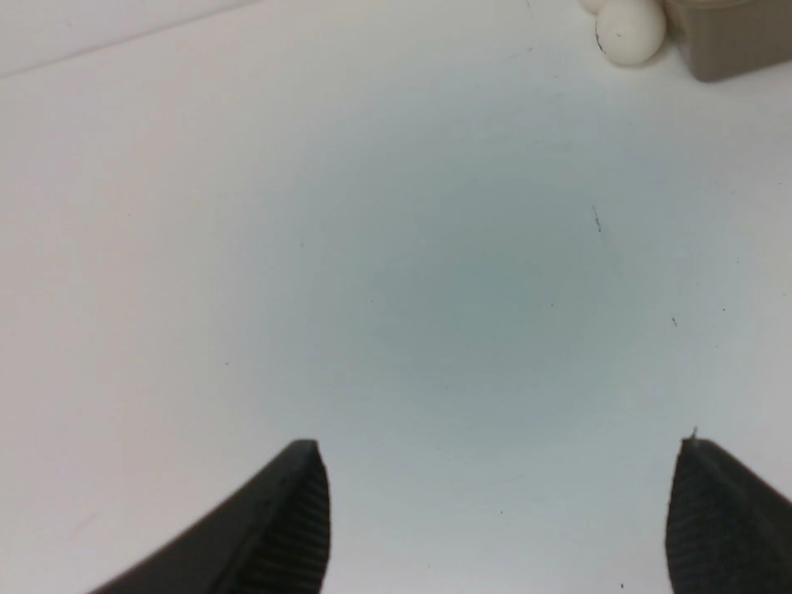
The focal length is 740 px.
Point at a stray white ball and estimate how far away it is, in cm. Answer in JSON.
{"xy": [641, 38], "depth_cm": 41.3}
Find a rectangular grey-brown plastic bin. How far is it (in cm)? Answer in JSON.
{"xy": [737, 35], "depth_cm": 37.5}
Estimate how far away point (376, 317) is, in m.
0.387
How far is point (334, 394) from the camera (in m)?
0.370
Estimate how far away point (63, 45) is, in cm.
52.4
